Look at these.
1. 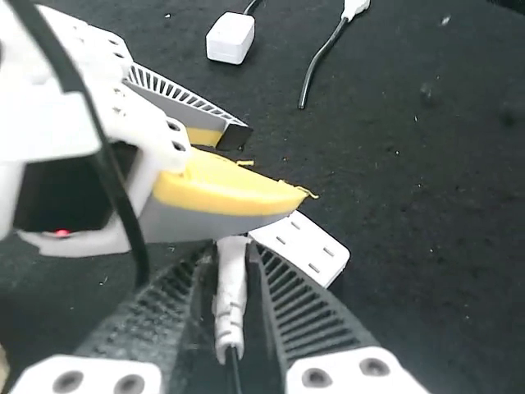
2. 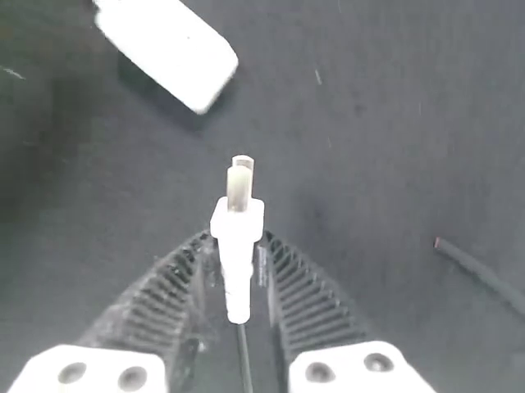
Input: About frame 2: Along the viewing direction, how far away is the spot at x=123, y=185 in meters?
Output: Relative to the camera, the spot at x=123, y=185 sits at a depth of 0.172 meters.
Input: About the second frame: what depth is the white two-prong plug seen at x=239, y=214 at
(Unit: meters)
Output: The z-distance from the camera to the white two-prong plug seen at x=239, y=214 is 0.115 meters.
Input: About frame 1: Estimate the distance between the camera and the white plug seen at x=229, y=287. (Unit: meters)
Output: The distance from the camera to the white plug seen at x=229, y=287 is 0.112 meters.
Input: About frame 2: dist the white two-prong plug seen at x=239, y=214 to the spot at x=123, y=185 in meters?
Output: Between the white two-prong plug seen at x=239, y=214 and the spot at x=123, y=185, the distance is 0.080 meters.
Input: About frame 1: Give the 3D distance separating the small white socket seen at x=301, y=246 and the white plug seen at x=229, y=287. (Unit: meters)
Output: As the crow flies, the small white socket seen at x=301, y=246 to the white plug seen at x=229, y=287 is 0.077 meters.
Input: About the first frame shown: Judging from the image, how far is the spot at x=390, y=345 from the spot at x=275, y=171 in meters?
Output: The segment joining the spot at x=390, y=345 and the spot at x=275, y=171 has a length of 0.114 meters.
